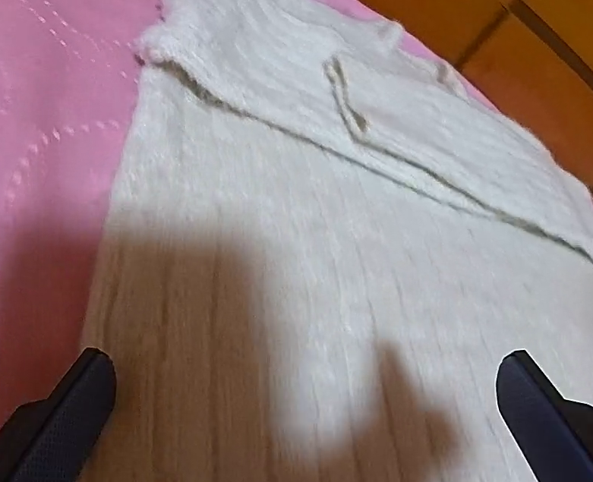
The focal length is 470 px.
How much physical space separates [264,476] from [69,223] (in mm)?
96

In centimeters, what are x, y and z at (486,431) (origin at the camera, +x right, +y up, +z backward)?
(7.8, -7.9, -16.9)

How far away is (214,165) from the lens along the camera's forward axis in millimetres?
184

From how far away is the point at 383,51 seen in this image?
0.347 metres

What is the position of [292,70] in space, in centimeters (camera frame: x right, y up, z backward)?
(-0.2, 9.4, -24.3)

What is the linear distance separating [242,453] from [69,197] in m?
0.097

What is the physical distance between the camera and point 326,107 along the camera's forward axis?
0.780 feet

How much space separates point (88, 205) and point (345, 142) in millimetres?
136

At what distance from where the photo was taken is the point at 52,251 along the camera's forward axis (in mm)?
125

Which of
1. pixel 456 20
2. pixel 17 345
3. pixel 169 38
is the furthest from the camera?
pixel 456 20

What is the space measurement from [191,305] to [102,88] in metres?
0.110

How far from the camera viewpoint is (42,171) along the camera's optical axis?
14.1 centimetres

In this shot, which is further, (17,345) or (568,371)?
(568,371)

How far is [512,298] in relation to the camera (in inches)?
9.65

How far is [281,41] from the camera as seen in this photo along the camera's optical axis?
253 mm

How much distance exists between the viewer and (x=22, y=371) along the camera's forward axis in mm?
100

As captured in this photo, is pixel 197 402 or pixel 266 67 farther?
pixel 266 67

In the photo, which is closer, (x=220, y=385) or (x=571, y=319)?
(x=220, y=385)

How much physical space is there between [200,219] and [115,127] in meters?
0.056

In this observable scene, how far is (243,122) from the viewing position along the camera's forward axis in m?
0.211

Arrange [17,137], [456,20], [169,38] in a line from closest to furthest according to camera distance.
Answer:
1. [17,137]
2. [169,38]
3. [456,20]

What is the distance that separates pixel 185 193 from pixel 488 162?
0.213 m

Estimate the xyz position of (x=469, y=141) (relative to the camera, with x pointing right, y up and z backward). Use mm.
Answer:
(115, 66, -289)
